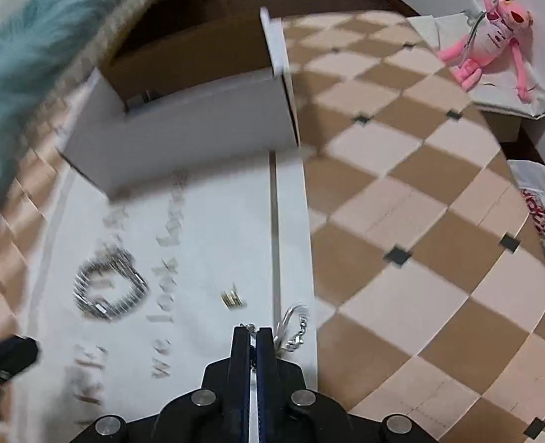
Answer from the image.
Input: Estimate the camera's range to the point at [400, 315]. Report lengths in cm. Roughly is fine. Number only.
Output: 16
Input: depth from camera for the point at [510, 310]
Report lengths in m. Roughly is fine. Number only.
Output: 0.14
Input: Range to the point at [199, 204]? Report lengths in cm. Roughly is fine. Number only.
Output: 23
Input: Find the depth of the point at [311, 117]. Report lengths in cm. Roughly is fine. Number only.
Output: 25
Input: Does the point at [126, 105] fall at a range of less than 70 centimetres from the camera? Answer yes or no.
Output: Yes
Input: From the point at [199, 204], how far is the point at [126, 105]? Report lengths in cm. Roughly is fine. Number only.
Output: 18
